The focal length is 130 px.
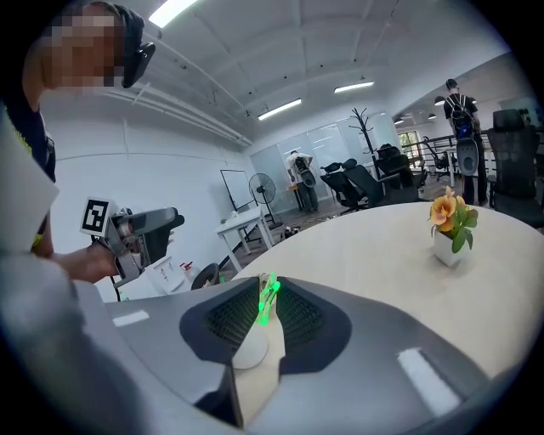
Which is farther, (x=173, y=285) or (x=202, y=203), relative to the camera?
(x=202, y=203)

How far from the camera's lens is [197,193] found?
218.0 centimetres

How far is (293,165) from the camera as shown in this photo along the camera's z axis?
10.125ft

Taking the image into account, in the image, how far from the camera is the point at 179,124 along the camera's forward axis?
202.7cm

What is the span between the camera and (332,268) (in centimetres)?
31.9

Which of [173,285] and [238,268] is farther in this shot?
[238,268]

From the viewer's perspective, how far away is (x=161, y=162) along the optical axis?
1.569 meters

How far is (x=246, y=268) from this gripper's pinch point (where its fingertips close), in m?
0.412

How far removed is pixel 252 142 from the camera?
13.937 feet

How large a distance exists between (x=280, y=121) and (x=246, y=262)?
4.552 metres

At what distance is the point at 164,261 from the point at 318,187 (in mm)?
4533

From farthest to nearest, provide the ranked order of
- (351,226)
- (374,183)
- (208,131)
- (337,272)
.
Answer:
(208,131), (374,183), (351,226), (337,272)

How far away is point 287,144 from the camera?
416.4cm

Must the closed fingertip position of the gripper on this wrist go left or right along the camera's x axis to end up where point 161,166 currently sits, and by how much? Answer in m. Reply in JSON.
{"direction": "left", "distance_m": 1.697}

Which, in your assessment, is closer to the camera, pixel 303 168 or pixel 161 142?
pixel 161 142

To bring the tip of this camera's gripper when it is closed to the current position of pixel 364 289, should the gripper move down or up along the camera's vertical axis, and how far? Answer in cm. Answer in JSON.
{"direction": "down", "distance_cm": 10.3}

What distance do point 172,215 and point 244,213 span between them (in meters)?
1.813

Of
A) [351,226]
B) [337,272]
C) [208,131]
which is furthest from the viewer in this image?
[208,131]

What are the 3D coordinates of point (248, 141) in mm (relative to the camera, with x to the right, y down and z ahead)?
(-763, -2463, 3895)

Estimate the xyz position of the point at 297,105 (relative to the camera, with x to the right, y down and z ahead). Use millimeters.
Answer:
(877, -3810, 3624)

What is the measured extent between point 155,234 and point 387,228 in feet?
2.090

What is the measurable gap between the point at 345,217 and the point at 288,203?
4.224m

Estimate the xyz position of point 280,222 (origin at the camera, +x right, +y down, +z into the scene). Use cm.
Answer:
(22.5, 17.3, 345.8)

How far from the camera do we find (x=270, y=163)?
4486 millimetres

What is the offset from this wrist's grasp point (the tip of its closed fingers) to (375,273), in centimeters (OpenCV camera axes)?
(24.6, 8.2, 12.9)

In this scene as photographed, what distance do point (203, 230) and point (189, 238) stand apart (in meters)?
0.317

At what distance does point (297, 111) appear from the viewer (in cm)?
369.9
